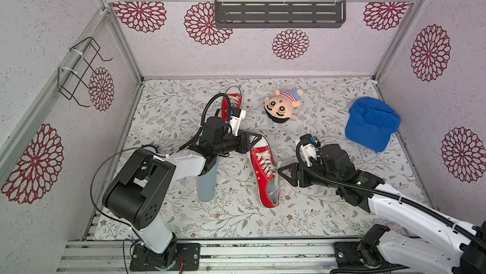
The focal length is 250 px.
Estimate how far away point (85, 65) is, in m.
0.82
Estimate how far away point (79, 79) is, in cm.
78.1
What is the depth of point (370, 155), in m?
0.97
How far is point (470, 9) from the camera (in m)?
0.77
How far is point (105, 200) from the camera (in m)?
0.47
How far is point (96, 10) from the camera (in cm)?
94.5
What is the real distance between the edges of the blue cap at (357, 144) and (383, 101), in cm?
23.6
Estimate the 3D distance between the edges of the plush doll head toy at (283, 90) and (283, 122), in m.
0.15
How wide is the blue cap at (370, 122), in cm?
19.2
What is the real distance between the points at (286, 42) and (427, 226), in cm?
85.2
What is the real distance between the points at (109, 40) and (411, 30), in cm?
124.6
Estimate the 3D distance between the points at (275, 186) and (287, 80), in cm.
57.7
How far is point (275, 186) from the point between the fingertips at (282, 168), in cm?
6.3
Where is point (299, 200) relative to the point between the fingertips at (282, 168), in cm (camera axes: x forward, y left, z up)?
6.8, -7.0, -12.8
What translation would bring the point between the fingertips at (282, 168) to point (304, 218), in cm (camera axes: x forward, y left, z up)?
3.0, -7.8, -17.2
